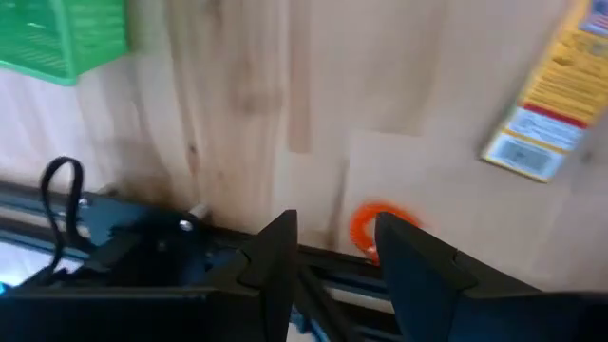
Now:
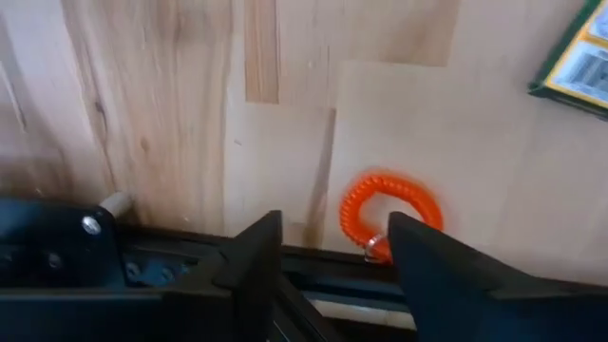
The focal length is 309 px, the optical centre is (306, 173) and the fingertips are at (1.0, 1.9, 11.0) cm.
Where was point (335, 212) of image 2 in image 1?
[346, 226]
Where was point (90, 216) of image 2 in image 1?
[186, 219]
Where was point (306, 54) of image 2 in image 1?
[328, 124]
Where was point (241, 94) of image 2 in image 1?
[284, 147]
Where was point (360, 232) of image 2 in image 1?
[363, 242]
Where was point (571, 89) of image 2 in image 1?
[500, 162]
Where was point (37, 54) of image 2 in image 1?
[159, 115]
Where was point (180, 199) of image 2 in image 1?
[241, 211]
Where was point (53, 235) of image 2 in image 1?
[159, 228]
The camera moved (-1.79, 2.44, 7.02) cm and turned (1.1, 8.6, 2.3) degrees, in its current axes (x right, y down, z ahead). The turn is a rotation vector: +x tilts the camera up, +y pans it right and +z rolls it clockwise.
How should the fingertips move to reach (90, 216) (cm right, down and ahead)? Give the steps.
Match in image 1: (186, 219)
Lens distortion: small
With the camera's turn undone = (186, 219) rotated by (-1.1, -8.6, -2.3) degrees = (131, 235)
Shift in x = 131 − 90 = 41 px
Pixels from centre = 131 − 306 = -175 px
Depth = (focal length × move right − pixels from centre × move ahead) / shift = (309 × (-1.79) − (-175) × 7.02) / 41 = (-553.11 − (-1228.5)) / 41 = 675.39 / 41 = 16.5 cm
Right of the camera ≈ -11.7 cm
Down from the camera ≈ 2.3 cm
Offset = (right, down, depth) − fingertips = (-11.7, 2.3, 16.5) − (1.0, 1.9, 11.0) = (-12.7, 0.4, 5.5) cm
Would closing now pinch that exact spot? no
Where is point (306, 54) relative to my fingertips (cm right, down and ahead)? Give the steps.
Match in image 1: (328, 124)
Lens distortion: small
With the camera's turn undone = (328, 124) rotated by (-1.1, -8.6, -2.3) degrees = (280, 130)
Shift in y = 130 − 54 = 76 px
Pixels from centre = 130 − 173 = -43 px
Depth = (focal length × move down − pixels from centre × move ahead) / shift = (309 × 2.44 − (-43) × 7.02) / 76 = (753.96 − (-301.86)) / 76 = 1055.82 / 76 = 13.9 cm
Right of the camera = (x − centre x) × depth / focal length = (306 − 306) × 13.9 / 309 = 0.0 cm
Down from the camera = (y − centre y) × depth / focal length = (54 − 173) × 13.9 / 309 = -5.4 cm
Offset = (right, down, depth) − fingertips = (0.0, -5.4, 13.9) − (1.0, 1.9, 11.0) = (-1.0, -7.3, 2.9) cm
Would closing now pinch that exact spot? no
